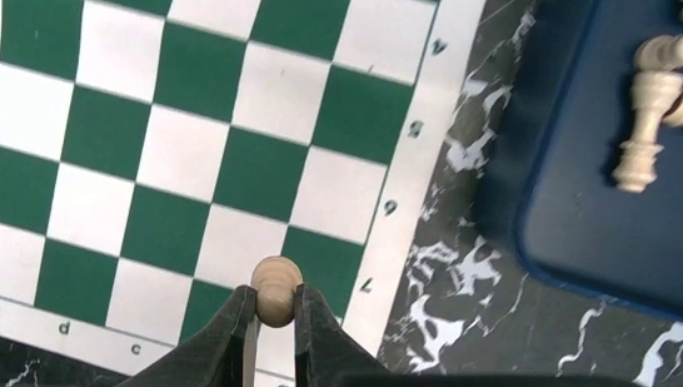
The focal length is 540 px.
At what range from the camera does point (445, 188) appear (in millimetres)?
250

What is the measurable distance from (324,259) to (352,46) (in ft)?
0.312

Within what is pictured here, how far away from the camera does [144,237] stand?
0.818ft

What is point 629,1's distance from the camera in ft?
0.787

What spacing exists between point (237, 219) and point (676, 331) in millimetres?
211

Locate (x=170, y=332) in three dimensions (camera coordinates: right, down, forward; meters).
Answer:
(-0.083, 0.067, 0.254)

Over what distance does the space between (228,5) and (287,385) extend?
0.581 feet

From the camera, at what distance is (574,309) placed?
0.841 ft

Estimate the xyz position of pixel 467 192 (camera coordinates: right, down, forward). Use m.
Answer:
(0.056, 0.000, 0.250)

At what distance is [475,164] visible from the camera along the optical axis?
0.249 meters

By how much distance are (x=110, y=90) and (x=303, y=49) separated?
89 mm

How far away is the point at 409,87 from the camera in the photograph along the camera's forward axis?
241 mm

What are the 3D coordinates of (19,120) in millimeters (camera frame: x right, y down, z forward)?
(-149, -34, 243)

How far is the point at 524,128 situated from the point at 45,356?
246mm

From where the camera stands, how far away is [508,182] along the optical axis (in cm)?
21.1

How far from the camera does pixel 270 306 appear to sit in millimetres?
142

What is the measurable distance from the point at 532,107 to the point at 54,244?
220mm

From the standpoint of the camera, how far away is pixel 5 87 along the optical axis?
241 mm
